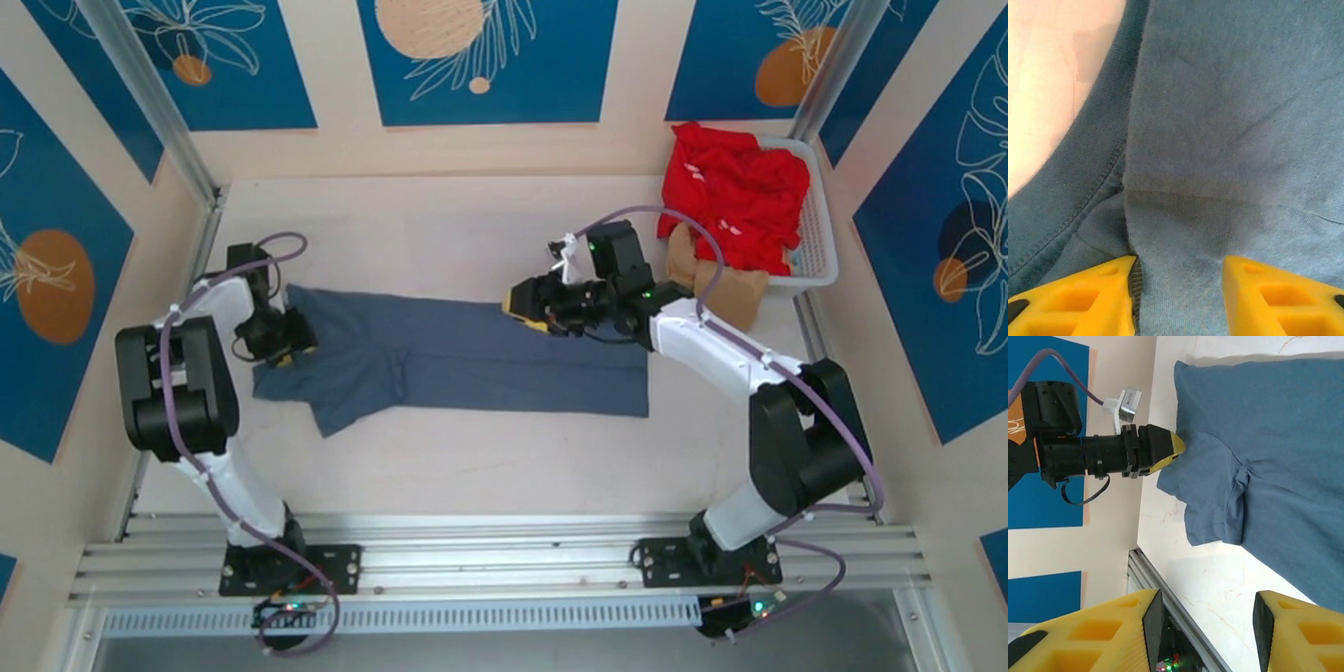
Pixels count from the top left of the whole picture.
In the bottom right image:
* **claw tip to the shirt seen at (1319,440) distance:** 0.21 metres
